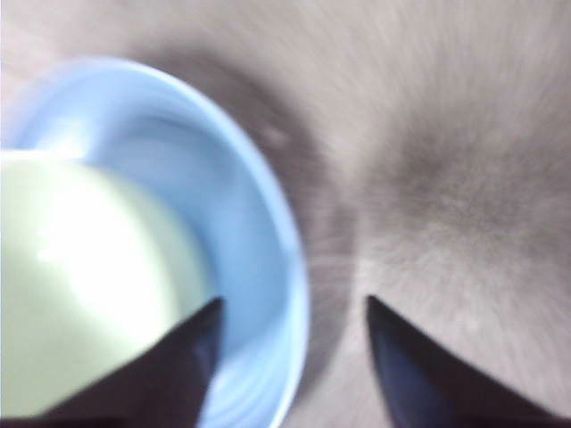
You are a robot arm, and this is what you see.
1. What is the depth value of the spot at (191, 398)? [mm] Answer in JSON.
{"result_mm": 94}
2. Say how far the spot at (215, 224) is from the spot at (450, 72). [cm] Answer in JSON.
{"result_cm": 10.8}
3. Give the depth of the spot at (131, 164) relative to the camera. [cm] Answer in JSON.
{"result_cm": 19.9}
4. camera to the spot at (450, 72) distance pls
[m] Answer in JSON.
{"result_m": 0.136}
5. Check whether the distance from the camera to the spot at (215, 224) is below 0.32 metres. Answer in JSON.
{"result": true}
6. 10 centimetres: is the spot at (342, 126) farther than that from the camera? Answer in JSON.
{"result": true}
